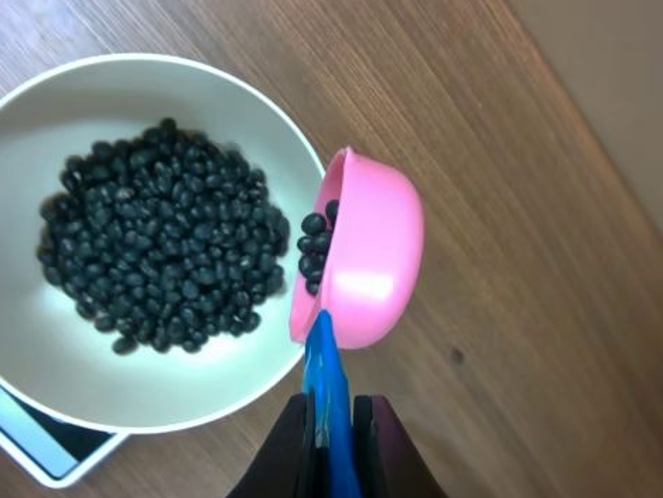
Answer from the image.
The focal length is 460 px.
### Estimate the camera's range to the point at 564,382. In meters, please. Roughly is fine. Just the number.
0.38

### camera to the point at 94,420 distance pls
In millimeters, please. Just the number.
195

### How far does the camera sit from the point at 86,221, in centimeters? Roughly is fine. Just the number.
24

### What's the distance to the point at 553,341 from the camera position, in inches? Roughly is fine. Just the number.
15

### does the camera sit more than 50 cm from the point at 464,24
Nope

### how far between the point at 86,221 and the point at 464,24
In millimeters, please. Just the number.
311

